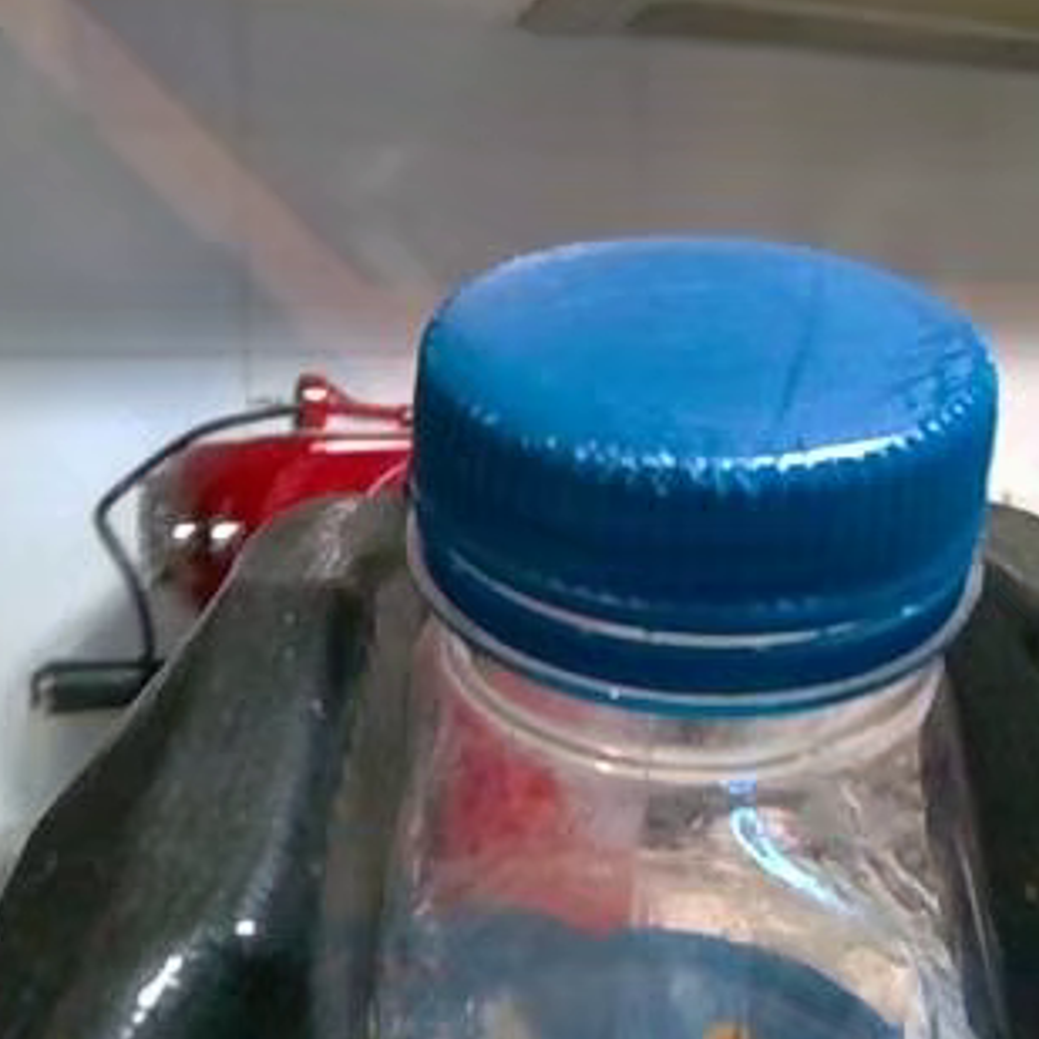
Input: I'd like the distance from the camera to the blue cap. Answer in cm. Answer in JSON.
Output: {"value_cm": 6.1}
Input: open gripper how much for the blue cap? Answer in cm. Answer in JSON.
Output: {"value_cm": 2.8}
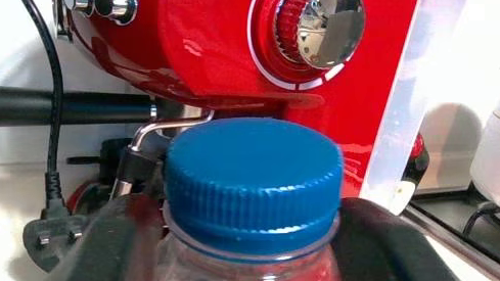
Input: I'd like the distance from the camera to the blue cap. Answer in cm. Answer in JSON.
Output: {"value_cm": 6.5}
